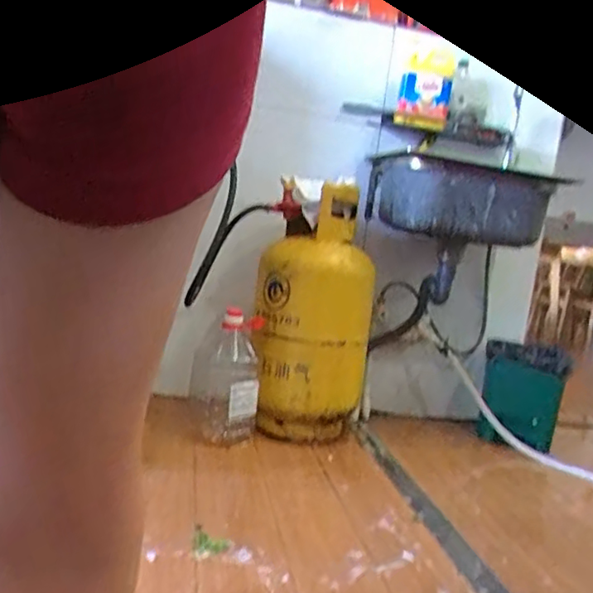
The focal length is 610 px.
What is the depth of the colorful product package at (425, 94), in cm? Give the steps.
Edges: (436, 46), (420, 128)
Actual size ~ 23.2 cm
Size in the image = sqrt((436 - 420)**2 + (128 - 46)**2) = 84 px
Distance from the camera = focal length * actual size / size in the image = 610 * 23.2 / 84 = 168.5 cm
